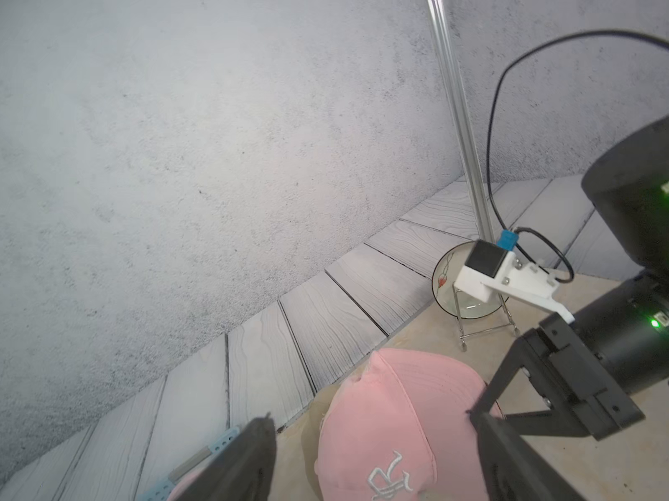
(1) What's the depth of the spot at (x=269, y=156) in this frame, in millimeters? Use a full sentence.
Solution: Seen from the camera, the spot at (x=269, y=156) lies at a depth of 599 mm.
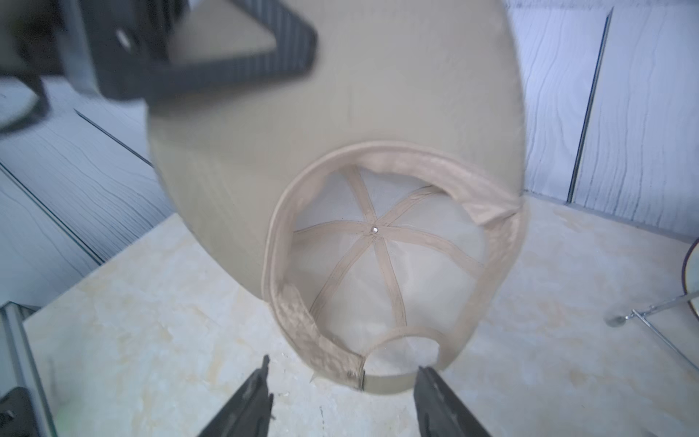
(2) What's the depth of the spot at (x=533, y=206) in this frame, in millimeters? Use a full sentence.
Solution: Seen from the camera, the spot at (x=533, y=206) lies at a depth of 423 mm.
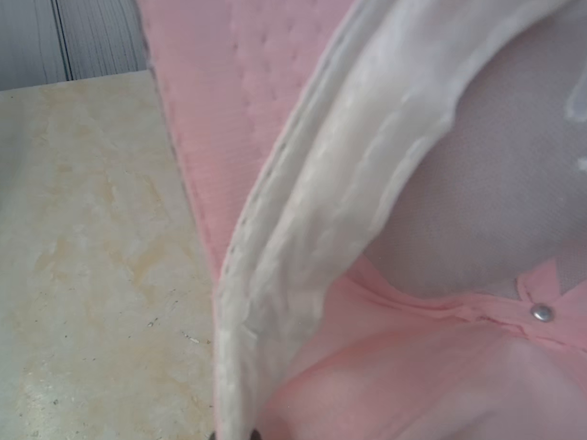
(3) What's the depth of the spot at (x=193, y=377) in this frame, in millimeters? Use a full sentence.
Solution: Seen from the camera, the spot at (x=193, y=377) lies at a depth of 243 mm.
